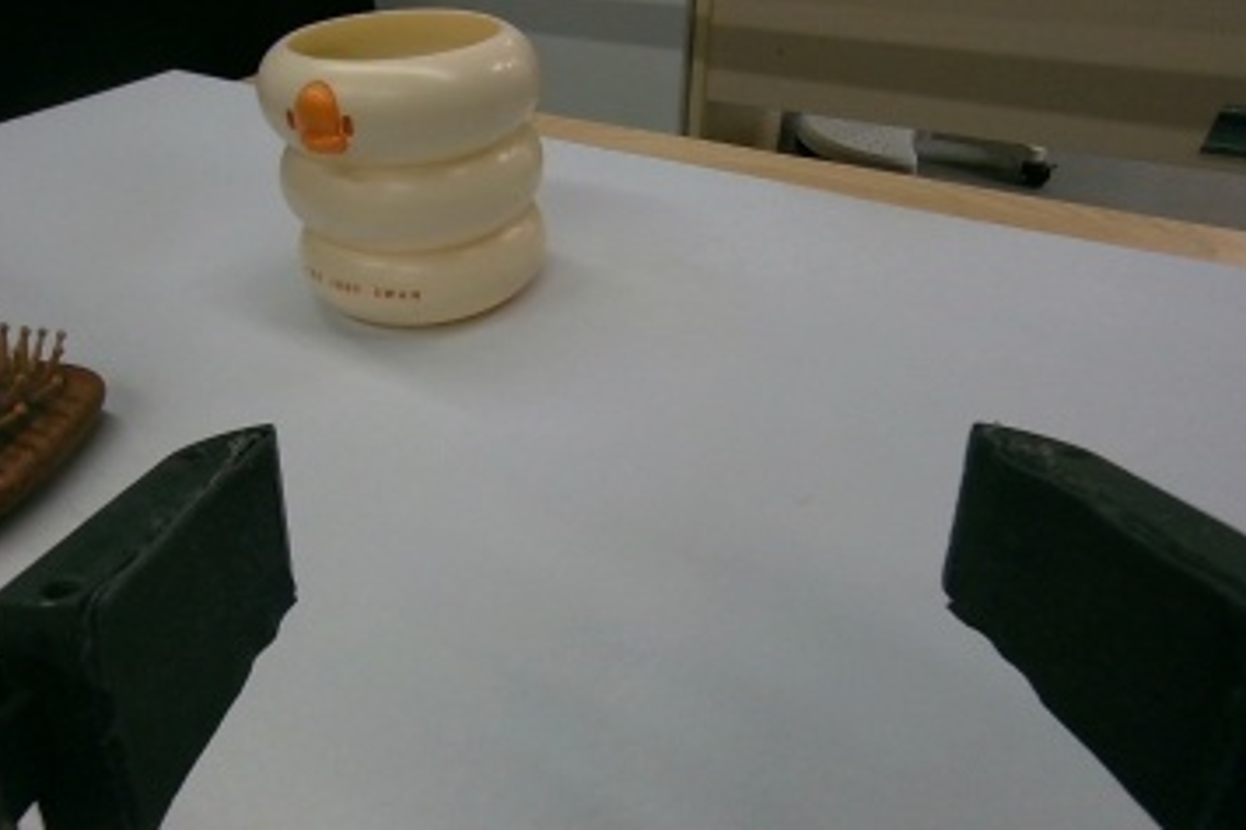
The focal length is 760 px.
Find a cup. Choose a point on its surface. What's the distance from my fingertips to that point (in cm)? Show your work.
Where the fingertips would meet: at (611, 453), depth ≈ 11.2 cm
Cup: at (407, 162), depth ≈ 25.9 cm
Ahead = object depth − fingertip depth = 25.9 − 11.2 = 14.7 cm
Right of the fingertips ≈ -5.8 cm
Down from the fingertips ≈ -9.1 cm
Straight-line distance = √(ahead² + right² + down²) = √(14.7² + (-5.8)² + (-9.1)²) = 18.2 cm
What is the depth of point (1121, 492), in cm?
7.6
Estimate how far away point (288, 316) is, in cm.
31.4
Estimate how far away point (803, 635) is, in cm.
18.6
